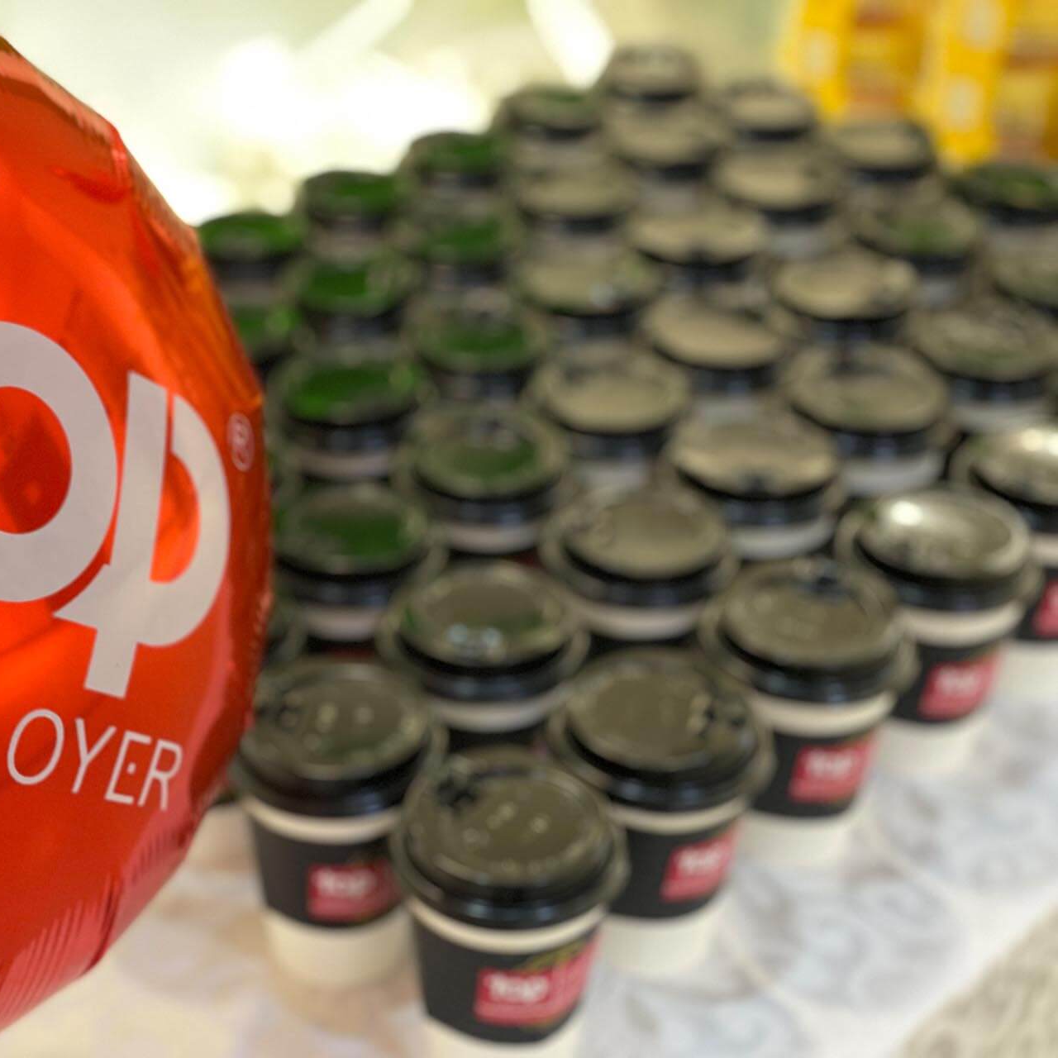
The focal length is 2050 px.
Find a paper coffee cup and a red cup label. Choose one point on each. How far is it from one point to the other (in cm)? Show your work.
Paper coffee cup: pixel (331, 814), depth ≈ 80.3 cm
Red cup label: pixel (532, 992), depth ≈ 77.5 cm
Gap across the image ≈ 9.9 cm
Depth gap = 80.3 − 77.5 = 2.8 cm
Total distance = √(gap across the image² + depth gap²) = √(9.9² + 2.8²) = 10.3 cm
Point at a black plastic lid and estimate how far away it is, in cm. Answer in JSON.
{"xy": [508, 842], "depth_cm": 77.6}
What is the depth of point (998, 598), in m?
0.927
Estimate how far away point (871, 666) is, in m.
0.866
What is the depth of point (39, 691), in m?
0.598
